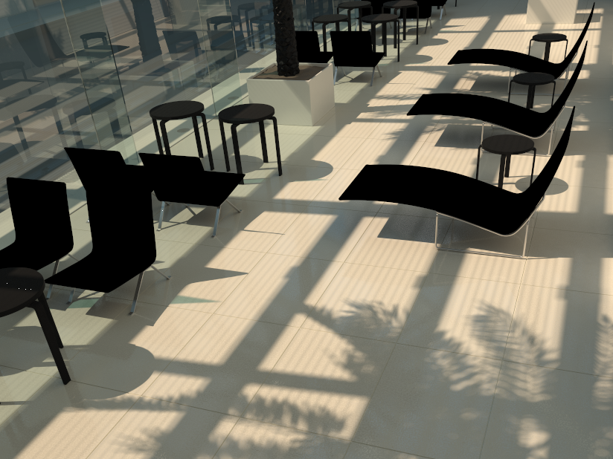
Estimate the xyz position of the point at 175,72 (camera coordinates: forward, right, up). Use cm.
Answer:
(964, -184, 216)

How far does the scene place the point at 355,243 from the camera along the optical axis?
6589mm

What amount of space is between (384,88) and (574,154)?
406 centimetres

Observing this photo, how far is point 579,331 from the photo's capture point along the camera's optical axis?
4992mm

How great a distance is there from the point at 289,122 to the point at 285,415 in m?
6.41

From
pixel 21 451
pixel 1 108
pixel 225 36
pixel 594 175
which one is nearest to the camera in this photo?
pixel 21 451

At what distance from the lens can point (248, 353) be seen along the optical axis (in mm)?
5061

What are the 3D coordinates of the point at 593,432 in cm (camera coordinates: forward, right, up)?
(401, 186, -130)

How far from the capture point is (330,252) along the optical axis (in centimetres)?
647

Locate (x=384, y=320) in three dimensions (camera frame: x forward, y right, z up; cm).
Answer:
(533, 65, -75)

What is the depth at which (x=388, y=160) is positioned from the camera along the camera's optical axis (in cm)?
854

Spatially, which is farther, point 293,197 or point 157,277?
point 293,197

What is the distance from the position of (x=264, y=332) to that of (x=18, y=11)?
4248 mm

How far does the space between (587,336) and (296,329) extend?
230 centimetres

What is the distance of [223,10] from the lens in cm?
999

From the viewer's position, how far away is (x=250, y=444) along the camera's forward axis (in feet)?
13.6

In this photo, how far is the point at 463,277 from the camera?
5.86 meters

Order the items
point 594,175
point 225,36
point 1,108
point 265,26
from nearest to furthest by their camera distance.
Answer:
point 1,108 < point 594,175 < point 225,36 < point 265,26

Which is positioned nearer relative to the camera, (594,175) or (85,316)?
(85,316)

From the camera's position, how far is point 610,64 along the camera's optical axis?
463 inches

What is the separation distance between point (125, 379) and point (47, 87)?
12.8ft

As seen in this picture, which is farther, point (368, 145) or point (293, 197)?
point (368, 145)

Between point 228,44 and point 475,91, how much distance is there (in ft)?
13.0
